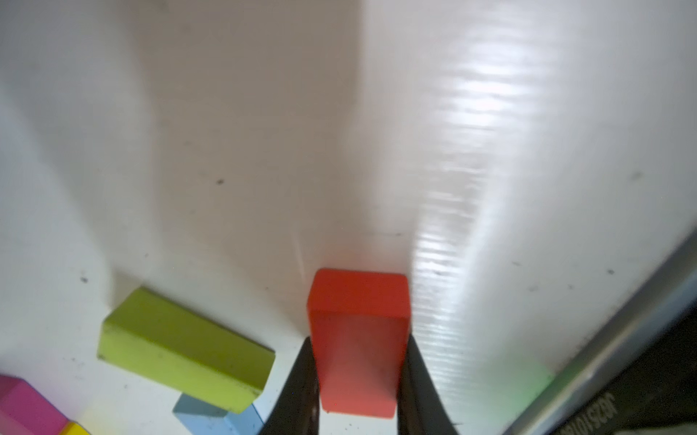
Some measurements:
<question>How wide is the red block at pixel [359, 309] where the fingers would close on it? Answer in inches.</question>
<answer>1.1 in wide.</answer>
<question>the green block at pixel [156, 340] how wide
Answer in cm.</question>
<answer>Looks like 2.9 cm.</answer>
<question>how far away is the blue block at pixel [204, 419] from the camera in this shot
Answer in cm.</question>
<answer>Estimated at 11.7 cm.</answer>
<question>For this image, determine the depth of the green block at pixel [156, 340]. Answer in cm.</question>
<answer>I'd say 9.0 cm.</answer>
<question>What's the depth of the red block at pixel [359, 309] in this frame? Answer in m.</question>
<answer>Approximately 0.070 m.</answer>
